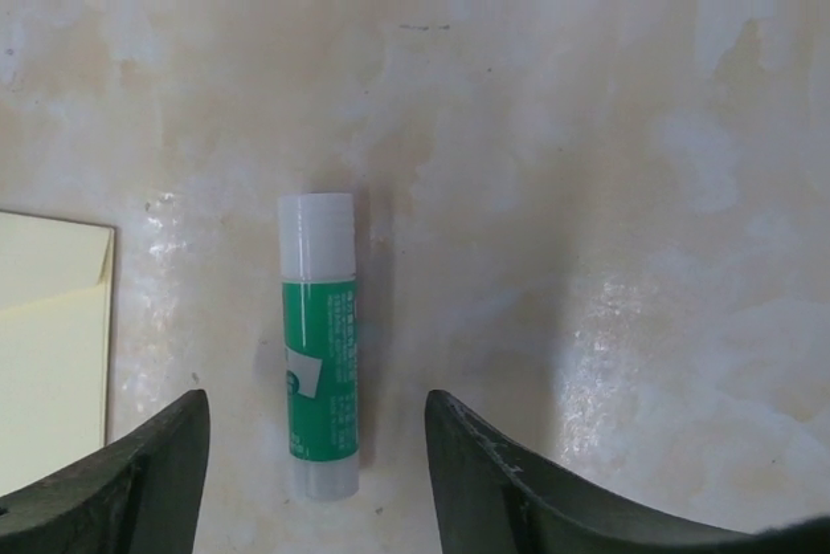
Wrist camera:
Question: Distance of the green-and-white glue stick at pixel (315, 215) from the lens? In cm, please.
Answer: 15

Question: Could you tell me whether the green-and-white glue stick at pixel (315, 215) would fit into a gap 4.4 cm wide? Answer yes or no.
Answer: Yes.

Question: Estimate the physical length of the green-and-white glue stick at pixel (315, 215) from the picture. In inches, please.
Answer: 3

